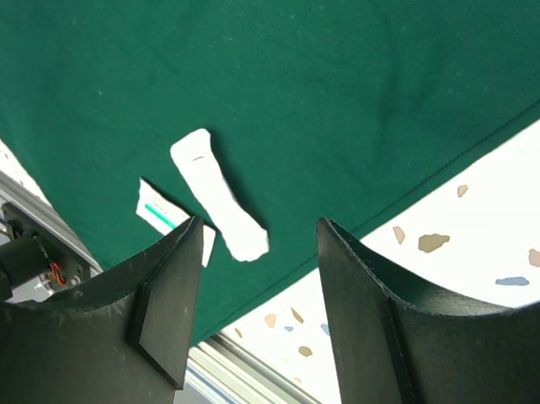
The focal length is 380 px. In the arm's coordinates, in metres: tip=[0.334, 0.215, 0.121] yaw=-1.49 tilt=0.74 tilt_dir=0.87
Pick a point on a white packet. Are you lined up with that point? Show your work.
White packet: pixel (218, 196)
Spot straight below the gripper: (354, 156)
Error right in the image ≈ -0.102 m
Error up in the image ≈ -0.048 m
Image right, in the arm's axes = (cos(yaw), sin(yaw)) = (cos(-1.49), sin(-1.49)) = (0.081, -0.997)
Image up, in the arm's axes = (-sin(yaw), cos(yaw)) = (0.997, 0.081)
Move = error right × image right + error up × image up = -0.102 × (0.081, -0.997) + (-0.048) × (0.997, 0.081) = (-0.056, 0.098) m
Target = tip + move = (0.334, 0.215) + (-0.056, 0.098) = (0.278, 0.313) m
Distance to move = √((-0.056)² + 0.098²) = 0.113 m
Lined up (within 0.02 m)? 0.113 ≥ 0.02, so no
